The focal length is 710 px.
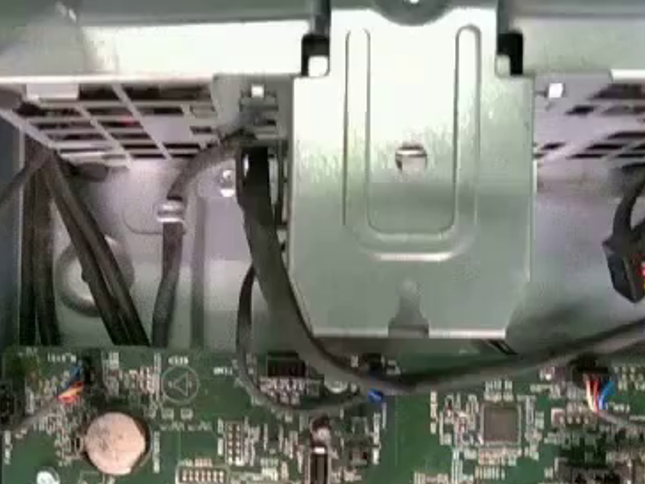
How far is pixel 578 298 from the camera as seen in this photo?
24.1 cm

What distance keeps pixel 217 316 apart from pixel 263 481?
0.055 meters

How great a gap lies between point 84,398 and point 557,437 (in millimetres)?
151

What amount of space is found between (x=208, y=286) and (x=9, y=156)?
8.1 cm

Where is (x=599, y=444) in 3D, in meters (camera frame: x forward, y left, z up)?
(0.229, -0.087, -0.064)

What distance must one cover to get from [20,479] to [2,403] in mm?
26

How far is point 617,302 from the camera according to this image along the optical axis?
24.1 cm

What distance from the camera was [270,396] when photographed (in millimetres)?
219

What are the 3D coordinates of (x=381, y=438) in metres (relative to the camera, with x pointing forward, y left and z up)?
(0.223, -0.019, -0.063)

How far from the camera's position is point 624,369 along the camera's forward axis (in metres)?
0.231

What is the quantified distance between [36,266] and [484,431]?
0.518ft

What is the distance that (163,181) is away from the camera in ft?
0.778

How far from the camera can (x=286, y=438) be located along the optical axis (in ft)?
0.721

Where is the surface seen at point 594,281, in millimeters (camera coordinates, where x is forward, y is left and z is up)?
(243, -88, -13)

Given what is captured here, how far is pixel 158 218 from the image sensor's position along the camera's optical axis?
0.235 metres

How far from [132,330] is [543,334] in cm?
13.4

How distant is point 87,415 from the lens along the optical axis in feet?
0.703

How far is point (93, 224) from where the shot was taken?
23.0 cm
